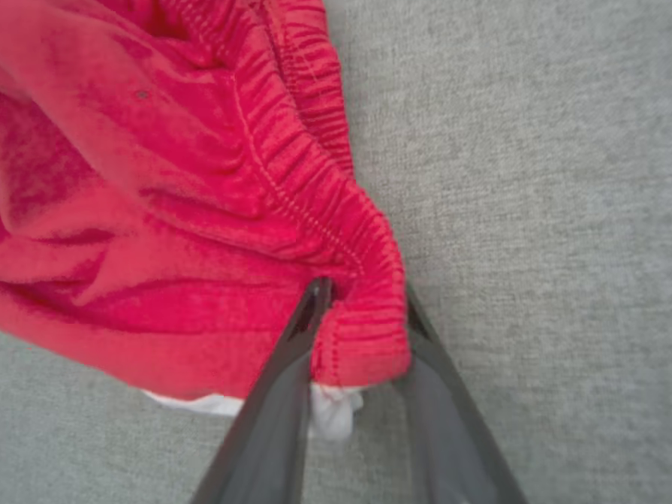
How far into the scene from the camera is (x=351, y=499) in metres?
0.093

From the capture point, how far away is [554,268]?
85 millimetres

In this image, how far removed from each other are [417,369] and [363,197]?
4.6 cm

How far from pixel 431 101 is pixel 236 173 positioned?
6.1cm

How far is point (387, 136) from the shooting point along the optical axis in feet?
0.368

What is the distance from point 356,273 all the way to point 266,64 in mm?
69

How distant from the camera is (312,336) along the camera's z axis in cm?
7.8

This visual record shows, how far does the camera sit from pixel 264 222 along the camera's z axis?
0.107 m

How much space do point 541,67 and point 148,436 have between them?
166mm

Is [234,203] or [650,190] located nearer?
[650,190]

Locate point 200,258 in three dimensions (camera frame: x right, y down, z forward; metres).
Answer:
(-0.041, 0.002, 0.113)

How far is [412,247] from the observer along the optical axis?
0.327 feet

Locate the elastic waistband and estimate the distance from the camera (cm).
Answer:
(306,182), 10.2 cm

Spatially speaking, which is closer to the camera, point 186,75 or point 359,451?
point 359,451

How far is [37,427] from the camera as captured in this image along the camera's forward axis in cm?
15.1

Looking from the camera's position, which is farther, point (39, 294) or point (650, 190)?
point (39, 294)

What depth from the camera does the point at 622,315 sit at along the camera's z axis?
77 mm

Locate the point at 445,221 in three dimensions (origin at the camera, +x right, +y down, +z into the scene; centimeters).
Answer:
(2.9, -0.8, 9.8)
